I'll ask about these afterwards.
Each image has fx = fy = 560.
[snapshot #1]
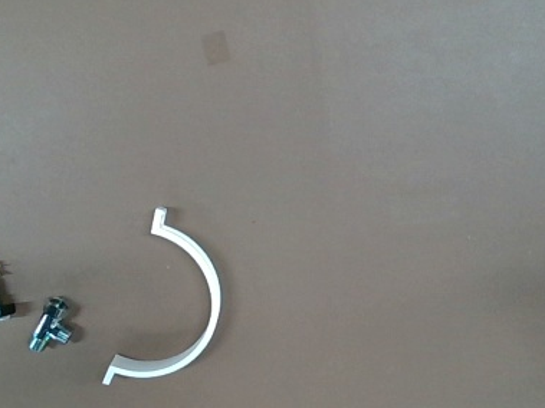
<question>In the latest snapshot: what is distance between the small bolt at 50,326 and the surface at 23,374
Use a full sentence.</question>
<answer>Between the small bolt at 50,326 and the surface at 23,374, the distance is 7.1cm.</answer>
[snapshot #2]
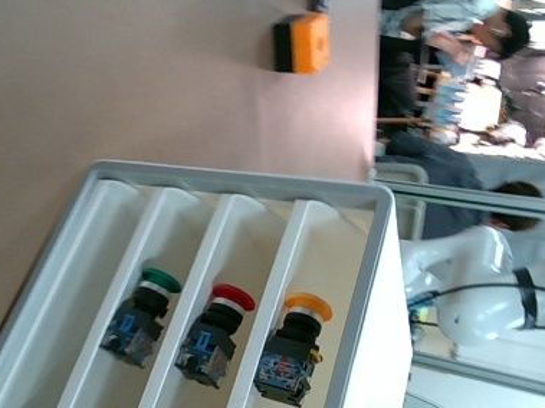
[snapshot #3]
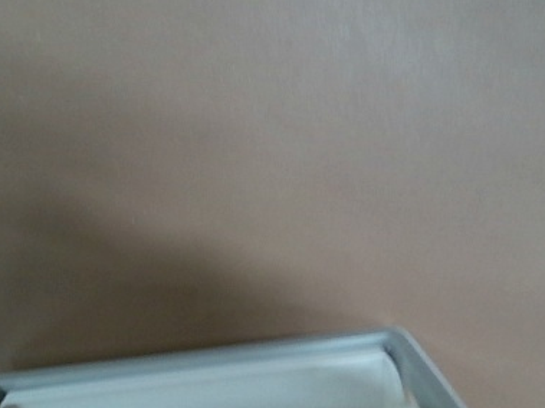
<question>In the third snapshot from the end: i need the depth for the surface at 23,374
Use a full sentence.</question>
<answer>The distance from the camera to the surface at 23,374 is 57.7cm.</answer>
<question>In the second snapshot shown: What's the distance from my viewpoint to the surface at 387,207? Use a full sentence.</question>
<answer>Looking through the camera, the surface at 387,207 is about 41.3cm away.</answer>
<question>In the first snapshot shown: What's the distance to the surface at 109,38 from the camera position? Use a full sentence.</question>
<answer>The distance between the lens and the surface at 109,38 is 54.3cm.</answer>
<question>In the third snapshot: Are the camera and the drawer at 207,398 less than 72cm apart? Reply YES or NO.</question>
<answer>YES</answer>
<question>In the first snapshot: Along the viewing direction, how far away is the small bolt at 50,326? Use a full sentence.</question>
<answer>In camera coordinates, the small bolt at 50,326 has a depth of 55.9cm.</answer>
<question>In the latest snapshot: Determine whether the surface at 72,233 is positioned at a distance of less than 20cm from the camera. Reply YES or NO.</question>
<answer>NO</answer>
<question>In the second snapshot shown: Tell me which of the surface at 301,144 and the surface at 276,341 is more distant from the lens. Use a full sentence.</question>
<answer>Comparing the surface at 276,341 and the surface at 301,144, the more distant object is the surface at 301,144.</answer>
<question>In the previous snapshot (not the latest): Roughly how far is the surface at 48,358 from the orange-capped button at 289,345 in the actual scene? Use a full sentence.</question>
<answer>Going straight from the surface at 48,358 to the orange-capped button at 289,345 covers 20.9cm.</answer>
